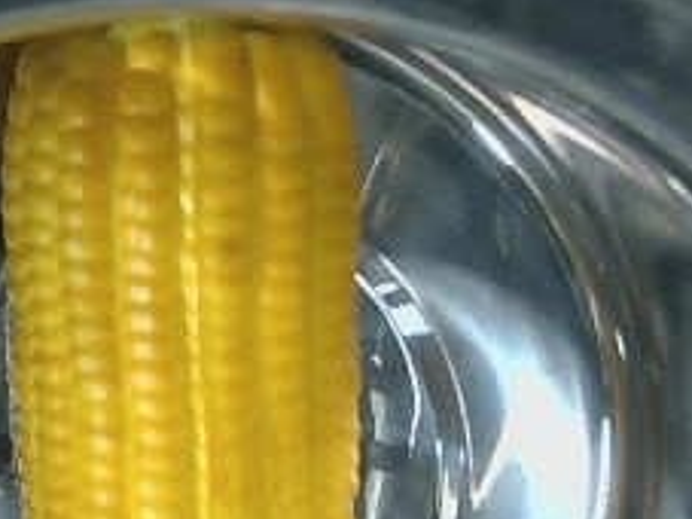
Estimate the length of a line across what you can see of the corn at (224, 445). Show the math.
True size: about 4.9 cm
Edge pixels: (22, 445), (358, 445)
Size in the image = 358 - 22 = 336 px
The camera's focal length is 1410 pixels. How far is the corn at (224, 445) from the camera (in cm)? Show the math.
Distance from the camera = focal length * true size / size in the image = 1410 * 4.9 / 336 = 20.6 cm
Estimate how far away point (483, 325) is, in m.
0.250
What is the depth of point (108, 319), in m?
0.197
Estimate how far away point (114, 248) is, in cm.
19.5
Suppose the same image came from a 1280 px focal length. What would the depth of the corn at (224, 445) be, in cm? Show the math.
Distance from the camera = focal length * true size / size in the image = 1280 * 4.9 / 336 = 18.7 cm
